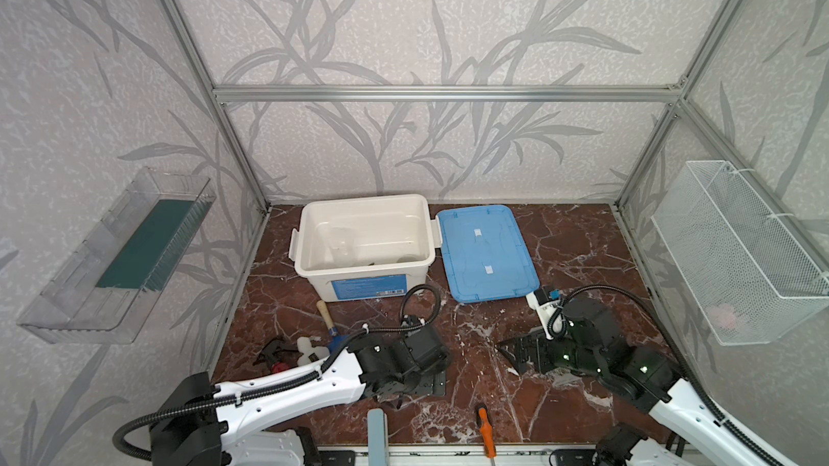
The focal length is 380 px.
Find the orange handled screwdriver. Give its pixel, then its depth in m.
(484, 417), 0.793 m
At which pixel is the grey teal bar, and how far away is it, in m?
(378, 420), 0.761 m
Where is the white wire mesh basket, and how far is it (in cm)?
(760, 287), 62.4 cm
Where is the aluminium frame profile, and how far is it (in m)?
(226, 93), 0.957 m
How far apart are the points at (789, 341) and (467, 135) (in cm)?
84.0
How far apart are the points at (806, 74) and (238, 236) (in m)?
1.37
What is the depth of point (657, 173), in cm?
111.2
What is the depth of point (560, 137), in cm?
110.4
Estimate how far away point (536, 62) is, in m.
0.94
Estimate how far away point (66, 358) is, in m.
0.60
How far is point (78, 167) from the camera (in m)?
0.62
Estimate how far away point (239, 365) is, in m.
0.90
